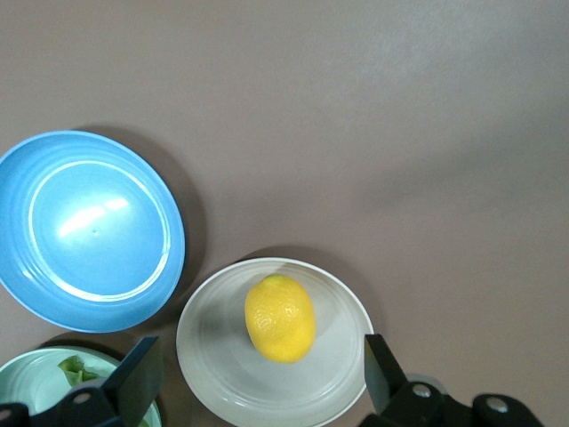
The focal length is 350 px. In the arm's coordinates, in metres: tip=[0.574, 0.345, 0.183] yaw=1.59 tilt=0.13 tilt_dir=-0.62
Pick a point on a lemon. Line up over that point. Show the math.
Lemon: pixel (280, 318)
Going straight down, the gripper lands at: (288, 234)
Error right in the image ≈ -0.004 m
Error up in the image ≈ -0.062 m
Image right, in the arm's axes = (cos(yaw), sin(yaw)) = (cos(1.59), sin(1.59)) = (-0.019, 1.000)
Image up, in the arm's axes = (-sin(yaw), cos(yaw)) = (-1.000, -0.019)
Move = error right × image right + error up × image up = -0.004 × (-0.019, 1.000) + (-0.062) × (-1.000, -0.019) = (0.062, -0.003) m
Target = tip + move = (0.574, 0.345) + (0.062, -0.003) = (0.636, 0.342) m
Distance to move = √(0.062² + (-0.003)²) = 0.062 m
Lined up before moving (within 0.02 m)? 0.062 ≥ 0.02, so no
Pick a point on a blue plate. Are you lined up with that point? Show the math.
Blue plate: pixel (90, 231)
Going straight down, the gripper lands at: (288, 234)
Error right in the image ≈ -0.200 m
Error up in the image ≈ 0.004 m
Image right, in the arm's axes = (cos(yaw), sin(yaw)) = (cos(1.59), sin(1.59)) = (-0.019, 1.000)
Image up, in the arm's axes = (-sin(yaw), cos(yaw)) = (-1.000, -0.019)
Move = error right × image right + error up × image up = -0.200 × (-0.019, 1.000) + 0.004 × (-1.000, -0.019) = (0.000, -0.200) m
Target = tip + move = (0.574, 0.345) + (0.000, -0.200) = (0.574, 0.145) m
Distance to move = √(0.000² + (-0.200)²) = 0.200 m
Lined up (within 0.02 m)? 0.200 ≥ 0.02, so no
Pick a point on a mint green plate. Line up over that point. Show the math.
Mint green plate: pixel (27, 378)
Going straight down, the gripper lands at: (288, 234)
Error right in the image ≈ -0.286 m
Error up in the image ≈ -0.159 m
Image right, in the arm's axes = (cos(yaw), sin(yaw)) = (cos(1.59), sin(1.59)) = (-0.019, 1.000)
Image up, in the arm's axes = (-sin(yaw), cos(yaw)) = (-1.000, -0.019)
Move = error right × image right + error up × image up = -0.286 × (-0.019, 1.000) + (-0.159) × (-1.000, -0.019) = (0.164, -0.283) m
Target = tip + move = (0.574, 0.345) + (0.164, -0.283) = (0.738, 0.062) m
Distance to move = √(0.164² + (-0.283)²) = 0.327 m
Lined up before moving (within 0.02 m)? 0.327 ≥ 0.02, so no
